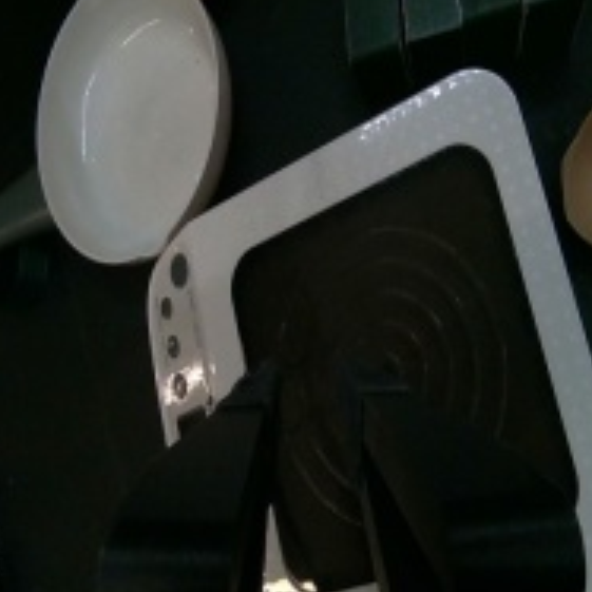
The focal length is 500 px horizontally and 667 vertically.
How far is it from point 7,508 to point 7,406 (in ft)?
0.156

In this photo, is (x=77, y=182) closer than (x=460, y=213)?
No

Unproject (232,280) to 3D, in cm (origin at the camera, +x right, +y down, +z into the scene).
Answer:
(-2.9, -0.5, 22.4)

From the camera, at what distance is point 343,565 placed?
19.8 cm

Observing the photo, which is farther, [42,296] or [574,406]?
[42,296]

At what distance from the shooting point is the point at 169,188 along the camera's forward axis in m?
0.269

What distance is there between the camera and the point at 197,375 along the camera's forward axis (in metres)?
0.224

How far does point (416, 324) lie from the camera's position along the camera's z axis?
0.203m

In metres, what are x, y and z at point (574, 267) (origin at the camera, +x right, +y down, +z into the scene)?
(0.115, -0.009, 0.208)

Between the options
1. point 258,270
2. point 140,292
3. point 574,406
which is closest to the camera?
point 574,406

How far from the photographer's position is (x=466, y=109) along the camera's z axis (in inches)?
7.78

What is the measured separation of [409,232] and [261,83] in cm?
11.0

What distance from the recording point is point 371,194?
0.210m

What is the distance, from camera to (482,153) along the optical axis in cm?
19.6

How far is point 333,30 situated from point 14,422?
0.856ft

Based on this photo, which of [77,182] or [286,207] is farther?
[77,182]

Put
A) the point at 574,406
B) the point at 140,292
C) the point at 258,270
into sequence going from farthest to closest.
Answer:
the point at 140,292, the point at 258,270, the point at 574,406

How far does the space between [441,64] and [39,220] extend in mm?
227

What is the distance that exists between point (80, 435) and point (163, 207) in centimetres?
11.4

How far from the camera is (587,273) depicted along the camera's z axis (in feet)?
0.677

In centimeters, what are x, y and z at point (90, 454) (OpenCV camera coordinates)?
(-12.0, 6.9, 28.4)

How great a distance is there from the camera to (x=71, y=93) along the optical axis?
28.7 cm

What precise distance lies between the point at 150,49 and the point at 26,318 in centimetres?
15.0
